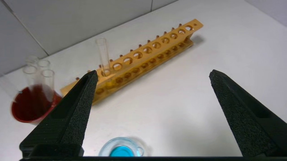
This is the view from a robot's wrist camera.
Q: Estimate the camera's range to the dark red cup near (31,107). (Unit: centimetres)
A: 31.3
Q: Let me know the depth of the wooden rack near (145,48). (Unit: centimetres)
A: 37.1
Q: The surface at (266,46) and the wooden rack near (145,48): distance, in centimetres?
A: 46.3
Q: Find the distance between the surface at (131,54) and the camera. (Unit: centimetres)
A: 35.1
Q: how much further is the surface at (266,46) than the surface at (203,79) from the cam
(Unit: centimetres)
A: 8.0
Q: How long would a straight line from the dark red cup near (31,107) to the surface at (274,122) be, in centimetres?
A: 39.3
